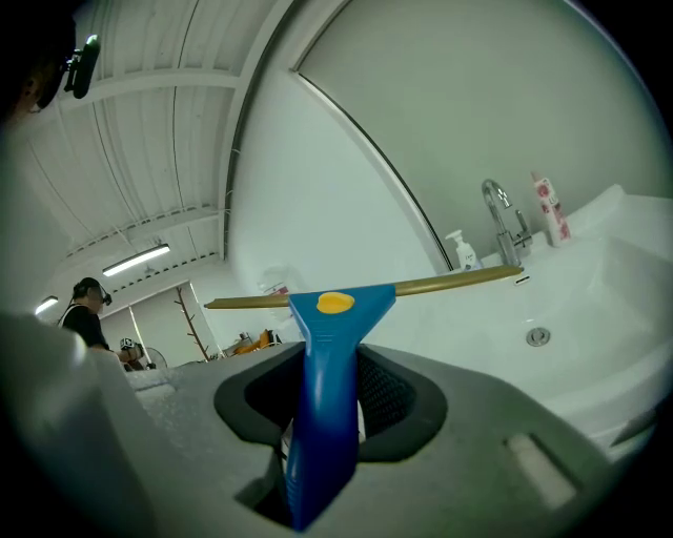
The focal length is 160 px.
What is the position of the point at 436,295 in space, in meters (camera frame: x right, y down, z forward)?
(0.369, 0.101, 0.512)

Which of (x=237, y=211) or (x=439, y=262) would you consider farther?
(x=237, y=211)

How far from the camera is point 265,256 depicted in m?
1.675

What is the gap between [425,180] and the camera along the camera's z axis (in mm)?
586

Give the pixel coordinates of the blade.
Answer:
(443, 281)

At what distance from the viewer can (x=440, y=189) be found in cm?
56.1

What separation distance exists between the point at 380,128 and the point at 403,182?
30.1cm

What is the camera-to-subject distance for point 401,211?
0.569 m

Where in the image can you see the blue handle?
(326, 368)

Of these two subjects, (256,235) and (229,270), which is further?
(229,270)

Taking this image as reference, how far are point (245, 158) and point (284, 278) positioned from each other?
132.6 centimetres

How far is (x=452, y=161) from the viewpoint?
18.90 inches

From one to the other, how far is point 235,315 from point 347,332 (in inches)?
165.10

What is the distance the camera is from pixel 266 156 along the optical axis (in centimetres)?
105.7

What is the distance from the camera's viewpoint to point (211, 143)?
3.849ft

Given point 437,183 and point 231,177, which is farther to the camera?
point 231,177

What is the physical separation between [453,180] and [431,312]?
534mm

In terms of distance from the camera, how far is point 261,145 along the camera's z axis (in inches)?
41.80

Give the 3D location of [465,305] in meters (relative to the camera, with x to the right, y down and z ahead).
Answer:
(0.368, 0.105, 0.368)
